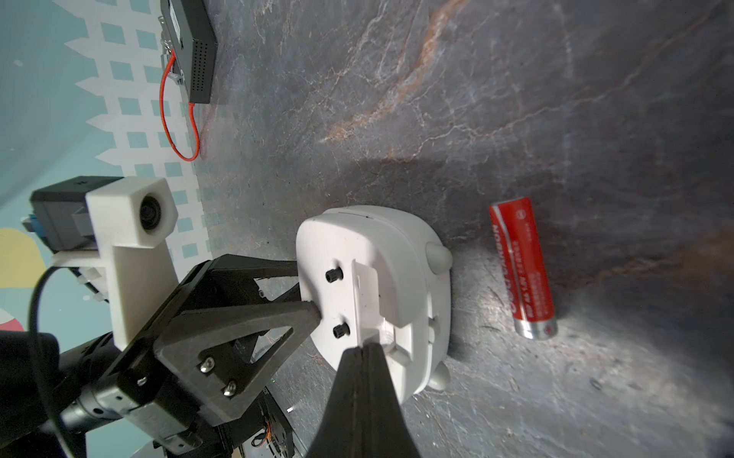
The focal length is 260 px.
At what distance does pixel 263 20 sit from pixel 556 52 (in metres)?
0.225

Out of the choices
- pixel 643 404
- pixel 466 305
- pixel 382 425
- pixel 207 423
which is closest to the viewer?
pixel 382 425

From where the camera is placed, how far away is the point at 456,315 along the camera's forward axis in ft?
0.427

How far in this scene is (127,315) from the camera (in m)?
0.143

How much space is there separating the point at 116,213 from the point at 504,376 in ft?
0.658

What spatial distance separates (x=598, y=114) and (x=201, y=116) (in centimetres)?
50.7

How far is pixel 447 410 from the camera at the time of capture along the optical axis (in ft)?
0.479

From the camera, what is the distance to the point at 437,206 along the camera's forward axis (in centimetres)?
12.6

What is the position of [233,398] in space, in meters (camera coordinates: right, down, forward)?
(-0.077, 0.099, 0.154)

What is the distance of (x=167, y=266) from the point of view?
0.560 ft

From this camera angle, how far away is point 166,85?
21.23 inches

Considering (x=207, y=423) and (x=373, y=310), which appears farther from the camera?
(x=207, y=423)

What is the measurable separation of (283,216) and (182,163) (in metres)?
0.466

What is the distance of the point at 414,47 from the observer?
11.9cm

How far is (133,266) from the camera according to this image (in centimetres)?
14.6

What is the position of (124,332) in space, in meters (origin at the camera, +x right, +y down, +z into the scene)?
(-0.132, 0.058, 0.142)

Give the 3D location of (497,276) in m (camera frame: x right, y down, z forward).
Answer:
(0.059, 0.022, 0.111)

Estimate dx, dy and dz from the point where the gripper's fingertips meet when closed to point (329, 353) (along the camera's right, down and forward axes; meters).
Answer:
(-0.020, 0.024, 0.061)

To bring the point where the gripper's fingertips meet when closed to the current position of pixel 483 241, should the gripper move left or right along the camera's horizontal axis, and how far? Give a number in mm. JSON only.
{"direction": "right", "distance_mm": 53}

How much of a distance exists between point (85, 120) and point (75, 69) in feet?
0.272

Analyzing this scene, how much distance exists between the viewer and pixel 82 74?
0.467 m

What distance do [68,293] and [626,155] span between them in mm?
786

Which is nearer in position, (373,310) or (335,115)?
(373,310)

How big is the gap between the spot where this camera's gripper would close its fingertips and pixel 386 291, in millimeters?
29

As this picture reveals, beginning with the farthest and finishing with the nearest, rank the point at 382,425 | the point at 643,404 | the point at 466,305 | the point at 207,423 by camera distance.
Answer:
1. the point at 207,423
2. the point at 466,305
3. the point at 643,404
4. the point at 382,425

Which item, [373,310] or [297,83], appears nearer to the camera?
[373,310]

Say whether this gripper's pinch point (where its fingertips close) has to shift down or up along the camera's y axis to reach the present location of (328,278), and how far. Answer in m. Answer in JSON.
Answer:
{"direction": "up", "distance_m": 0.023}
